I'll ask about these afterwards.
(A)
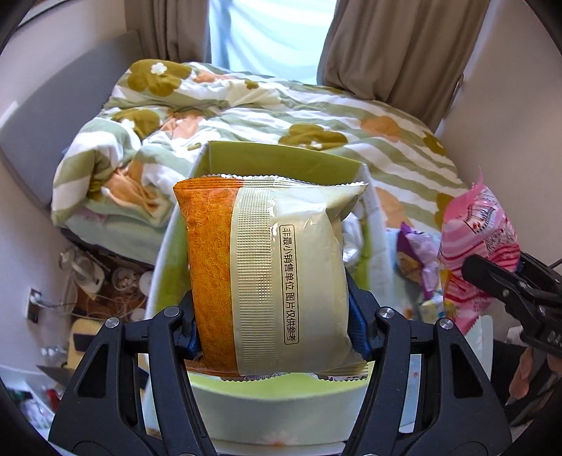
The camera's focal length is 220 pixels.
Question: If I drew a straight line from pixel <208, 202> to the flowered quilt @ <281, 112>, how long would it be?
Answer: About 1.026 m, straight-line.

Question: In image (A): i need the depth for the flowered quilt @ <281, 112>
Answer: About 0.978 m.

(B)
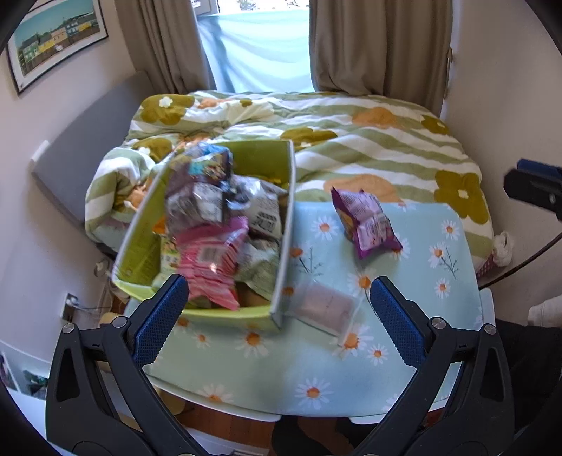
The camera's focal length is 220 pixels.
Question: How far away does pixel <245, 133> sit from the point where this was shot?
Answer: It's 1.066 m away.

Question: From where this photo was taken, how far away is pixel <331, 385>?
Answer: 0.267 m, roughly.

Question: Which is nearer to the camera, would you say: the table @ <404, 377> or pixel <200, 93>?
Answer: the table @ <404, 377>

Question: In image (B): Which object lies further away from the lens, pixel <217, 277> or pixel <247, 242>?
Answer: Pixel <247, 242> sits farther back.

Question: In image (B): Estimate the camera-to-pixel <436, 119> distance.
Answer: Close to 1.030 m.

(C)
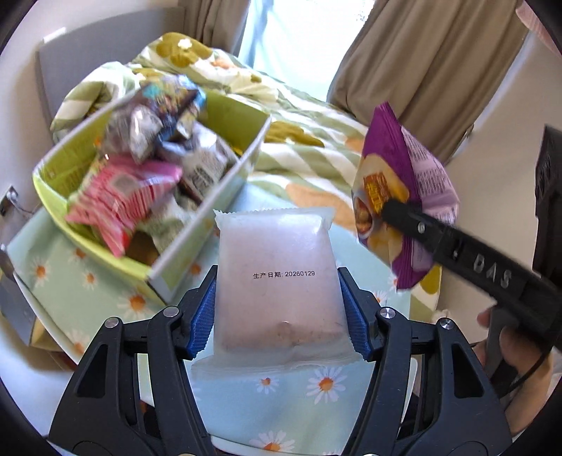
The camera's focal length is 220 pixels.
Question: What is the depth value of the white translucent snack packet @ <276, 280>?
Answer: The depth is 0.106 m.

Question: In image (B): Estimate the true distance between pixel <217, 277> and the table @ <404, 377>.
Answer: I'd say 0.353 m.

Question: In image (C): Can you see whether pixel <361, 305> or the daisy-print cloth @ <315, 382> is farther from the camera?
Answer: It would be the daisy-print cloth @ <315, 382>.

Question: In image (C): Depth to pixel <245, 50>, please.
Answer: Approximately 1.305 m.

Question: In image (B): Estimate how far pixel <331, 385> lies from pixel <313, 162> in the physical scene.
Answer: It comes to 0.731 m.

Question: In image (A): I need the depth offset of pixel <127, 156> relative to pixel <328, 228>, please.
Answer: Pixel <127, 156> is 0.524 m farther back.

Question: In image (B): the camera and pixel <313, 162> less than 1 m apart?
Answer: yes

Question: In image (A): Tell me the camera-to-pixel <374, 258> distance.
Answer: Looks like 0.291 m.

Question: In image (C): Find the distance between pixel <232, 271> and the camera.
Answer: Close to 0.109 m.

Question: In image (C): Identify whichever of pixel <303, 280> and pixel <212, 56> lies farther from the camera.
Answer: That would be pixel <212, 56>.

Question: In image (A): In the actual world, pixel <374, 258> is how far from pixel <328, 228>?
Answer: About 0.240 m.

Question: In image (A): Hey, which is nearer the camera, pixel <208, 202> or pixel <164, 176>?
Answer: The nearer one is pixel <208, 202>.

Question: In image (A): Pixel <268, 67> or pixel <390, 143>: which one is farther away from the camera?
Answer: The farther one is pixel <268, 67>.

